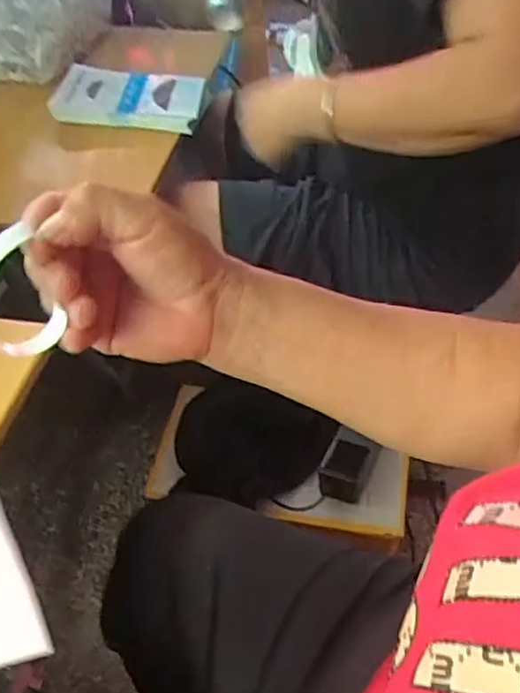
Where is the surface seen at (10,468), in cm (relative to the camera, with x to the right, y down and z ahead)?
(-42.3, 20.9, 101.2)

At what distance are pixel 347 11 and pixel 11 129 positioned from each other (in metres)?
0.617

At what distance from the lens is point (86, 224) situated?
269mm

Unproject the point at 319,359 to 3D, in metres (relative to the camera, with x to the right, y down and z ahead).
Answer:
(0.030, 0.008, 0.311)

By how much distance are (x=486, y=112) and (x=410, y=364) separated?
48.6 centimetres

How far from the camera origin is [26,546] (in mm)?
954

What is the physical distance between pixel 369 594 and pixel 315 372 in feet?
0.641

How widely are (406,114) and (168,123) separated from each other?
318 millimetres

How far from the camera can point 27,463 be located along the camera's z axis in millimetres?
1024

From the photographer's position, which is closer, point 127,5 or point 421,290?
point 421,290

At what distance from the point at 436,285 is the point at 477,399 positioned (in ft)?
2.353

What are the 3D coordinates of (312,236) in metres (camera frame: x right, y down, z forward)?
(0.072, -0.147, 0.897)

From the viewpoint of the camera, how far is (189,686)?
0.470m

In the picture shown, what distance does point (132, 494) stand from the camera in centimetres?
103.6

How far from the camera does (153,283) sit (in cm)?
28.7

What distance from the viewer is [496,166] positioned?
0.845 m

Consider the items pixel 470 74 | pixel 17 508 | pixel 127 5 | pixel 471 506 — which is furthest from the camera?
pixel 127 5

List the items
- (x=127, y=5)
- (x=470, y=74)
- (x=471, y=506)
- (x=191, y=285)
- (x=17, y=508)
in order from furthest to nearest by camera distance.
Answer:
(x=127, y=5) → (x=17, y=508) → (x=470, y=74) → (x=191, y=285) → (x=471, y=506)

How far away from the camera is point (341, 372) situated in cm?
31.5

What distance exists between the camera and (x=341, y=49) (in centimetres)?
71.1

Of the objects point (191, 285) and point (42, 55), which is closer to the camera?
point (191, 285)

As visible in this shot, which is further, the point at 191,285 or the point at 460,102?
the point at 460,102

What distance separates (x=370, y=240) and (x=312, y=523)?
42.2 cm
